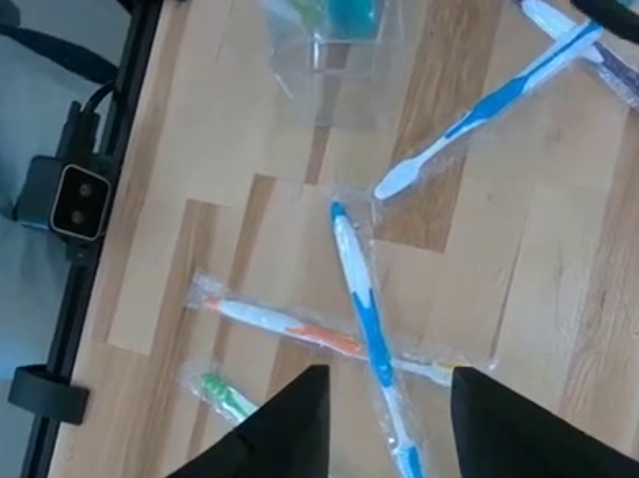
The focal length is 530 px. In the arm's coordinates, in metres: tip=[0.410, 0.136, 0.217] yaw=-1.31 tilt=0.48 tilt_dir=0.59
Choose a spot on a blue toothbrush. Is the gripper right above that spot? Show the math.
Blue toothbrush: at (353, 261)
Spot straight below the gripper: (419, 359)
Gap right in the picture ≈ -0.040 m
Gap up in the picture ≈ 0.061 m
Picture right, in the arm's axes = (cos(yaw), sin(yaw)) = (cos(-1.31), sin(-1.31)) = (0.258, -0.966)
Picture up, in the arm's axes = (-sin(yaw), cos(yaw)) = (0.966, 0.258)
Move = gap right × picture right + gap up × picture up = -0.040 × (0.258, -0.966) + 0.061 × (0.966, 0.258) = (0.049, 0.054) m
Goal = tip + move = (0.410, 0.136) + (0.049, 0.054) = (0.459, 0.190) m
Length of the move = √(0.049² + 0.054²) = 0.073 m
Lined up (within 0.02 m)? 0.073 ≥ 0.02, so no
